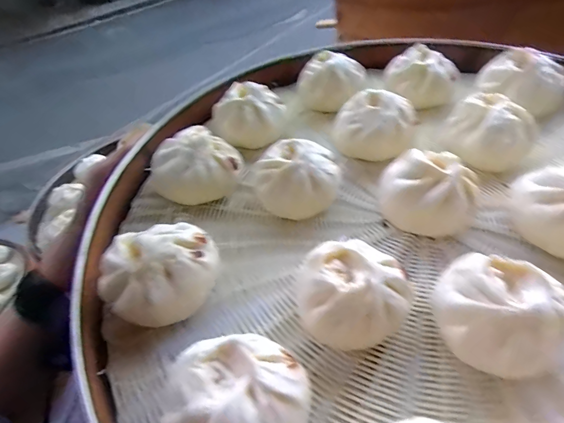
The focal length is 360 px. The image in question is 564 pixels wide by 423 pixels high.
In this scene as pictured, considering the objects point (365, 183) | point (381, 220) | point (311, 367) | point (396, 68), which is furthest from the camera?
point (396, 68)

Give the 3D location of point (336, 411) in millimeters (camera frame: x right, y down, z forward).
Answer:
(29, 107, 194)

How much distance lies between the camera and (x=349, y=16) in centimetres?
63.1

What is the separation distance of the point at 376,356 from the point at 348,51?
0.338 metres

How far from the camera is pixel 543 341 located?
0.576ft

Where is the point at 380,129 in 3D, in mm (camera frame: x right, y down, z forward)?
(83, -69, 305)

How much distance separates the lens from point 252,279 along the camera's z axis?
25.6 cm

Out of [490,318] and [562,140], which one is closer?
[490,318]

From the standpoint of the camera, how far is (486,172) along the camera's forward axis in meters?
0.302

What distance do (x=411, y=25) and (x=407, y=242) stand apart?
1.636 ft

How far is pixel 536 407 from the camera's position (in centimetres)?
18.7

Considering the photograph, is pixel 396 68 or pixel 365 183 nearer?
pixel 365 183

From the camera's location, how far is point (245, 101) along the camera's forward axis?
0.329 meters

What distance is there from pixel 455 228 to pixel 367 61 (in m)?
0.246

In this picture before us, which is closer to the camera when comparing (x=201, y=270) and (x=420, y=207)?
(x=201, y=270)

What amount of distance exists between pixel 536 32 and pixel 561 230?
0.447 m

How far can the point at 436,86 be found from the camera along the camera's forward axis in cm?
35.7

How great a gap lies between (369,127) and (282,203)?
0.334ft

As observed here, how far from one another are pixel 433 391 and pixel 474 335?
0.041 m

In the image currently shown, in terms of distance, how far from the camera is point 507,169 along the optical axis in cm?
30.3

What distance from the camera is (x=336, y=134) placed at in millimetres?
322

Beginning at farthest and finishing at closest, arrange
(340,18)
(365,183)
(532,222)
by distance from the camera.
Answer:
(340,18)
(365,183)
(532,222)

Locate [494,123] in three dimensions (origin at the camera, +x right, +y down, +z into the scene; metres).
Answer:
(0.168, -0.070, 0.286)
